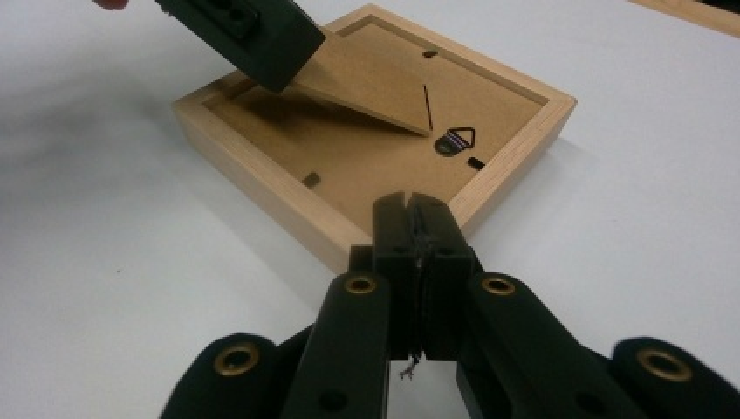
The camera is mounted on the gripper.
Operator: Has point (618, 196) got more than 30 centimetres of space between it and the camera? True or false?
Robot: false
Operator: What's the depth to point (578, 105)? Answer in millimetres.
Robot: 206
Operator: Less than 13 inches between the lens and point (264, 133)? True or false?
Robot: true
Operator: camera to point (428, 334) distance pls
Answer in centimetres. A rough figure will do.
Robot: 7
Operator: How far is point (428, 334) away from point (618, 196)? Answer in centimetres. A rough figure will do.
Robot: 14
